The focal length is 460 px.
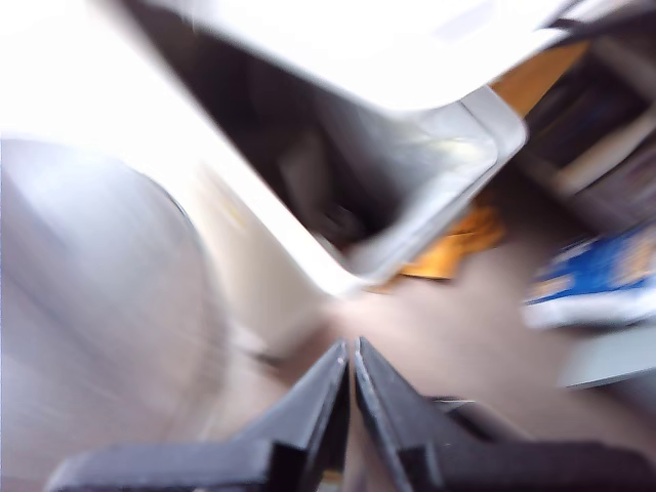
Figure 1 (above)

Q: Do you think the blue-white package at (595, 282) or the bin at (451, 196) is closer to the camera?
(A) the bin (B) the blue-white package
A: (A)
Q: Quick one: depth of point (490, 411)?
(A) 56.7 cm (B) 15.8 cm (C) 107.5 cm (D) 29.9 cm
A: (C)
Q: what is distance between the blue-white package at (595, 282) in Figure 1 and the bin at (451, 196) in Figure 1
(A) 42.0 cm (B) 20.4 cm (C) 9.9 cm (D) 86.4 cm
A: (D)
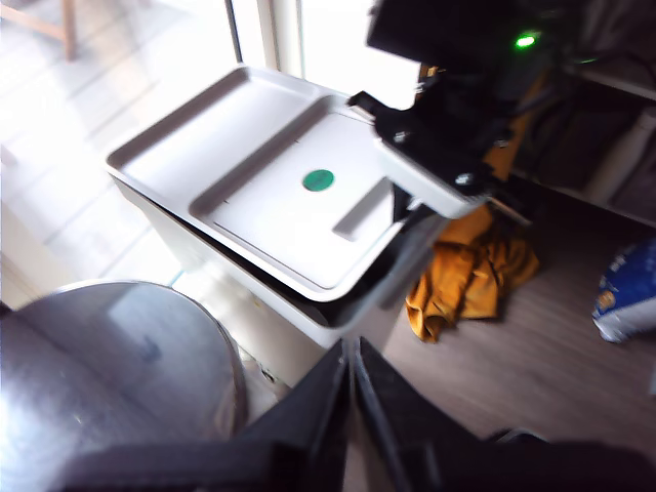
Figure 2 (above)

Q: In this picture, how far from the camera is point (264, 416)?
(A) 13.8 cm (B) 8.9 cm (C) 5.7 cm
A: (B)
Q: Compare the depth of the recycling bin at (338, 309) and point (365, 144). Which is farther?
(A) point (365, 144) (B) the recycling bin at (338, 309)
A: (A)
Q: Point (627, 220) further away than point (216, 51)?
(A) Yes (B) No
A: (A)
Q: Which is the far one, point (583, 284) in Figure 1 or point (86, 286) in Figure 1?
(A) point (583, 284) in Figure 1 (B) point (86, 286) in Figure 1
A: (A)
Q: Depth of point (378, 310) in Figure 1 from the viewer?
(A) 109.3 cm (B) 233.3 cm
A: (A)
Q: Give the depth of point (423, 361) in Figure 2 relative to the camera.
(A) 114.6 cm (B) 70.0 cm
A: (A)
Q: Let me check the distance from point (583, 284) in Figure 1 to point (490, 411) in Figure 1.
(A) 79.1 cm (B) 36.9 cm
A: (B)
